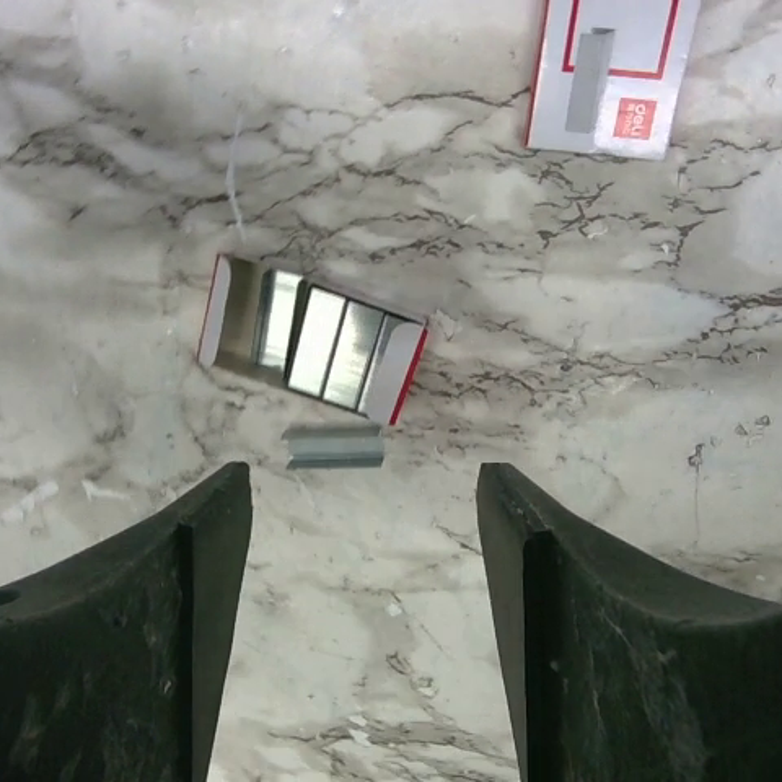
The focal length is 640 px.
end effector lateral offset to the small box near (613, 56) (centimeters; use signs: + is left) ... -6.7
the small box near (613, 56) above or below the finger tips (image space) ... above
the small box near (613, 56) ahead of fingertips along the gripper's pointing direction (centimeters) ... 9.6
